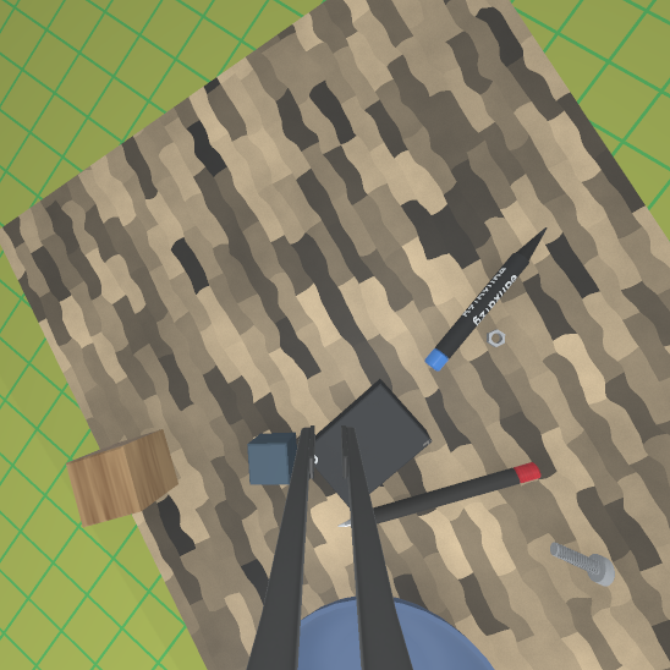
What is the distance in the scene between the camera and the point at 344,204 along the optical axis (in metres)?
0.231

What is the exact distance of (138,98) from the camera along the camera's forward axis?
252 mm

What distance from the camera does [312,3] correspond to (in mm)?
236

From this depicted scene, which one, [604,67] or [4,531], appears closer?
[604,67]

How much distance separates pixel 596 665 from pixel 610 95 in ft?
1.158

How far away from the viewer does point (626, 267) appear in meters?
0.208

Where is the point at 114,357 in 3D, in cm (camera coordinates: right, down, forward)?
(-16.6, 1.7, 25.1)

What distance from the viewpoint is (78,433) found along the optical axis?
0.254 m

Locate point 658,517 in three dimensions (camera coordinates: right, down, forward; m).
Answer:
(0.195, 0.111, 0.204)

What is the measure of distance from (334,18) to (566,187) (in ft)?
0.638

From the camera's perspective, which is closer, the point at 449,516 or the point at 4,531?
the point at 449,516

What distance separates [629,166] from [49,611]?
0.513 metres

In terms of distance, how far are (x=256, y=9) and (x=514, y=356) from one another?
302 mm

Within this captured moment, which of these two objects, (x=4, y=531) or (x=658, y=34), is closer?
(x=658, y=34)

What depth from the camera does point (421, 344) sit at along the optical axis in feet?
0.731

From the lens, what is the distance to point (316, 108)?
0.767ft

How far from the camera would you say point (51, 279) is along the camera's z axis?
0.848 feet
